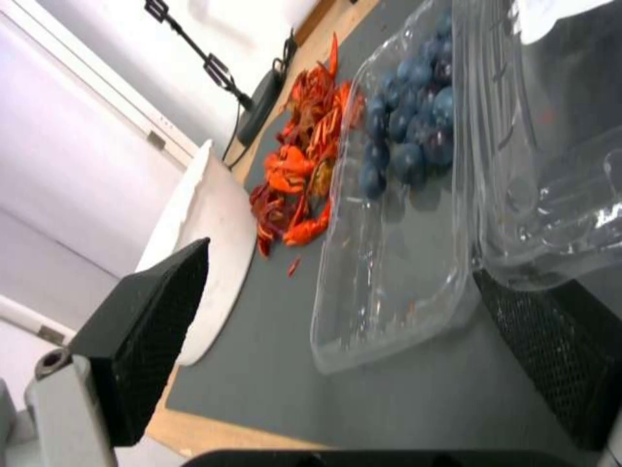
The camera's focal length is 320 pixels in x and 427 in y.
So how far away from us is the spot at pixel (148, 323) in this picture? (in meters)
Roughly 0.082 meters
What's the depth of the spot at pixel (543, 316) in this frame? (in meters)
Roughly 0.081 meters
What's the range from the camera to the spot at pixel (612, 293)? (in meters)
Roughly 0.107 meters
depth from camera for the spot at pixel (354, 275)
(in meters)
Roughly 0.219 meters
